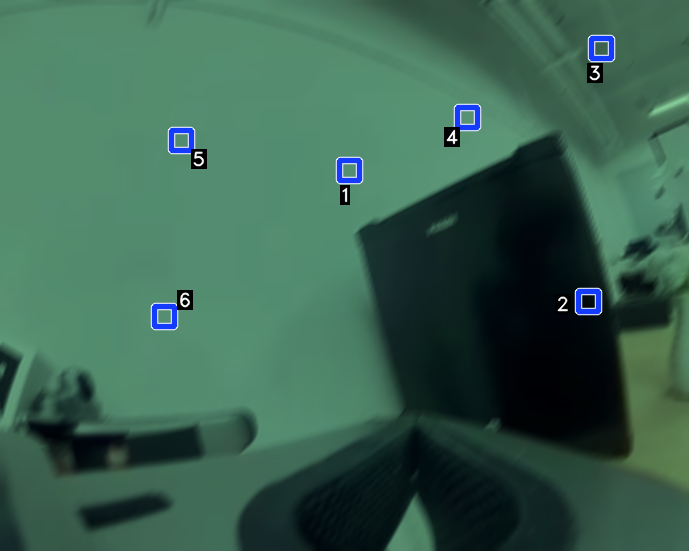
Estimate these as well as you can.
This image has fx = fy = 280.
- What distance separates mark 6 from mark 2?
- ~0.746 metres
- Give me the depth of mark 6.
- ~0.557 metres
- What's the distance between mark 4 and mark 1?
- ~1.035 metres
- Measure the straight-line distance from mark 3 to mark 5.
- ~4.963 metres
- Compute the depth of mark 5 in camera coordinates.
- ~0.645 metres
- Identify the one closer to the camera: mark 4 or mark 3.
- mark 4
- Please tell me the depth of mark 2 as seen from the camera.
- ~0.269 metres
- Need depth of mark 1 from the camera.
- ~0.872 metres
